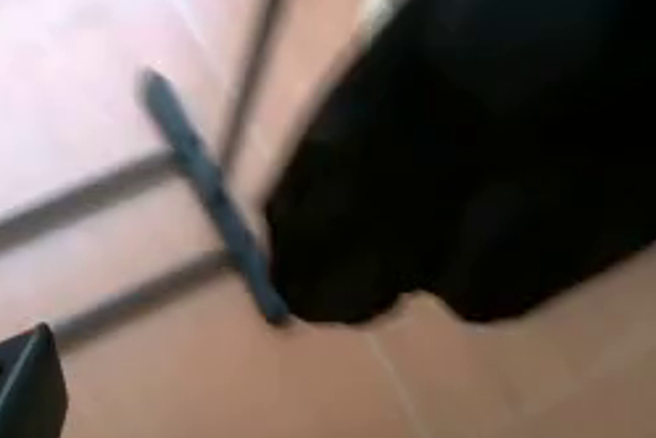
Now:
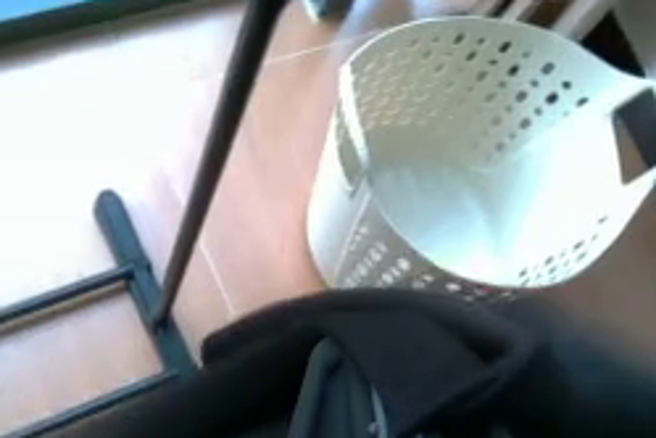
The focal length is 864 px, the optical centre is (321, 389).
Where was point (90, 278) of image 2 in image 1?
[142, 160]
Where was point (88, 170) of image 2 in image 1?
[129, 53]
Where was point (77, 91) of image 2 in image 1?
out of view
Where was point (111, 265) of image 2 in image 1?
[160, 144]
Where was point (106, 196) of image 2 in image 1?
[147, 74]
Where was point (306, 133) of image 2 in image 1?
[337, 6]
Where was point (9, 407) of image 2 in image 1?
[77, 289]
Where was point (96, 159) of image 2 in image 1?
[135, 42]
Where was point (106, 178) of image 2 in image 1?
[148, 60]
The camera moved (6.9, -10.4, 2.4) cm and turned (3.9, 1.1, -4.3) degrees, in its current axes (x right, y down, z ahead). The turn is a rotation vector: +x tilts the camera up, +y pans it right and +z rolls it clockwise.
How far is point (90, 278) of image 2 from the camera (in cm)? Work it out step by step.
Same point in image 1: (142, 160)
Lens distortion: small
Corrected for the turn = (142, 160) rotated by (-3.9, -1.1, 4.3) degrees = (143, 208)
Shift in y = 208 − 278 = -70 px
Pixels from centre = 208 − 389 = -181 px
Depth = (focal length × move down − pixels from centre × move ahead) ÷ shift = (864 × (-10.4) − (-181) × 2.4) ÷ (-70) = (-8985.6 − (-434.4)) ÷ (-70) = -8551.2 ÷ (-70) = 122.2 cm
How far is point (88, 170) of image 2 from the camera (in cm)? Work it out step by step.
Same point in image 1: (129, 53)
Lens distortion: small
Corrected for the turn = (129, 53) rotated by (-3.9, -1.1, 4.3) degrees = (139, 104)
Shift in y = 104 − 170 = -66 px
Pixels from centre = 104 − 389 = -285 px
Depth = (focal length × move down − pixels from centre × move ahead) ÷ shift = (864 × (-10.4) − (-285) × 2.4) ÷ (-66) = (-8985.6 − (-684)) ÷ (-66) = -8301.6 ÷ (-66) = 125.8 cm
